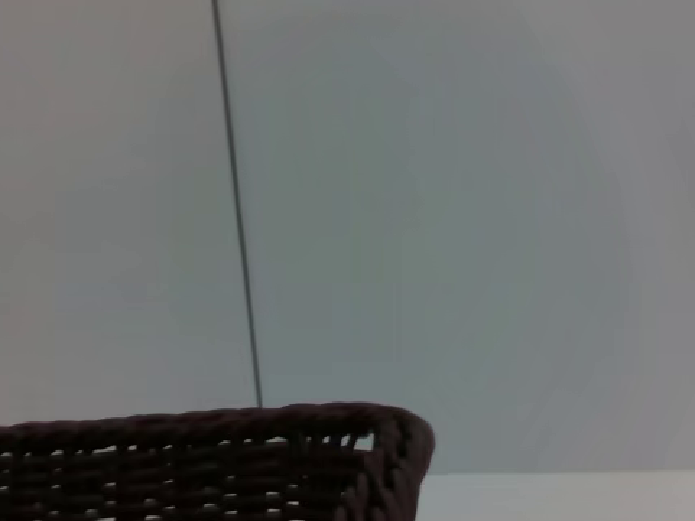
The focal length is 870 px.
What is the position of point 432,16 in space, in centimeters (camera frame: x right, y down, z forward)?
(5.1, -14.5, 52.3)

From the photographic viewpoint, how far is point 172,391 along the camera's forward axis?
1.968ft

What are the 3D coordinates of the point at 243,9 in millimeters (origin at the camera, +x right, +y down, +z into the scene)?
(-63, -151, 529)

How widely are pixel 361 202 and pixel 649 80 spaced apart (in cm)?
18.3

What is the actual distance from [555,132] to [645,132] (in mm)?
50

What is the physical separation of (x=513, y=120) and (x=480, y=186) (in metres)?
0.044

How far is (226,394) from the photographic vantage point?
1.952 feet

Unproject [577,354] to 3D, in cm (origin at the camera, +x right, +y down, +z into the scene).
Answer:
(14.4, 5.9, 55.1)

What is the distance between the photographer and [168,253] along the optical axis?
57.6 centimetres

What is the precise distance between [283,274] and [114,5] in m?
0.195

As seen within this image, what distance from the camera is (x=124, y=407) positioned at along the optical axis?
2.000ft

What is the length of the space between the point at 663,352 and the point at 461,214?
15.0 cm

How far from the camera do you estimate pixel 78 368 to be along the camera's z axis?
1.990 ft

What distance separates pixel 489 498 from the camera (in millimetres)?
558

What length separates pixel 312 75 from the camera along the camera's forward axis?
0.532 metres

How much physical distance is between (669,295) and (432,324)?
0.472 feet

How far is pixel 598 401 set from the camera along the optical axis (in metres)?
0.556

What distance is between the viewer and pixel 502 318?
553 millimetres
